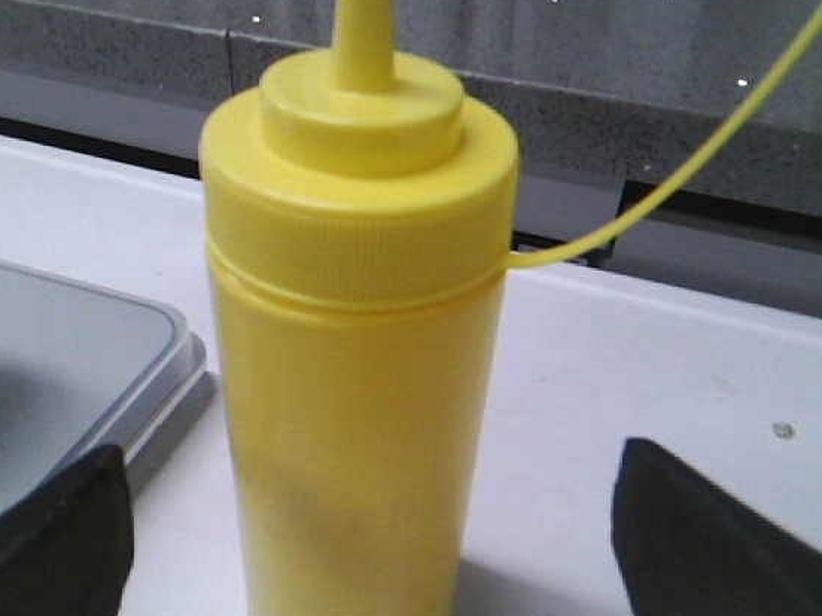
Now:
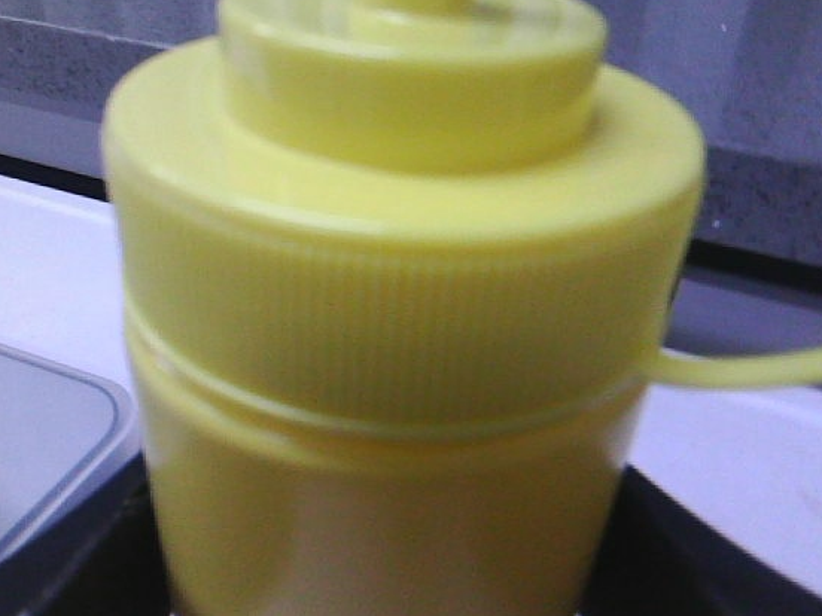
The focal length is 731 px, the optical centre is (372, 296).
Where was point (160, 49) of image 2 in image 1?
[179, 30]
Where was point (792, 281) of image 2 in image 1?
[712, 214]
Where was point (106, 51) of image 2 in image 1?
[131, 31]
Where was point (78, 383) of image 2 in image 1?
[141, 305]
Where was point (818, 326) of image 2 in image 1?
[733, 251]
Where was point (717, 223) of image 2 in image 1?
[647, 167]
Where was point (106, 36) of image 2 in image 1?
[131, 19]
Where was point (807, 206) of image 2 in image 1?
[717, 151]
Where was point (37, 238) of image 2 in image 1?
[78, 197]
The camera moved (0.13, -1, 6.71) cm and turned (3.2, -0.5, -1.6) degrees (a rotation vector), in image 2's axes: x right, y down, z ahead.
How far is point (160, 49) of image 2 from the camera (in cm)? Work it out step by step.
In image 1: (179, 30)
Lens distortion: small
Corrected for the turn = (179, 30) rotated by (-3.2, 0.5, 1.6) degrees = (196, 71)
Disparity in x = 196 - 160 = 36 px
Pixels from centre = 196 - 372 = -176 px
Depth = (focal length · move right - pixels from centre · move ahead) / disparity = (731 · 0.13 - (-176) · 6.71) / 36 = (95.03 - (-1180.96)) / 36 = 1275.99 / 36 = 35.4 cm
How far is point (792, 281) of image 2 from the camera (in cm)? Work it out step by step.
In image 1: (712, 214)
Lens distortion: small
Corrected for the turn = (712, 214) rotated by (-3.2, 0.5, 1.6) degrees = (720, 264)
Disparity in x = 720 - 792 = -72 px
Pixels from centre = 720 - 372 = 348 px
Depth = (focal length · move right - pixels from centre · move ahead) / disparity = (731 · 0.13 - 348 · 6.71) / (-72) = (95.03 - 2335.08) / (-72) = -2240.05 / (-72) = 31.1 cm
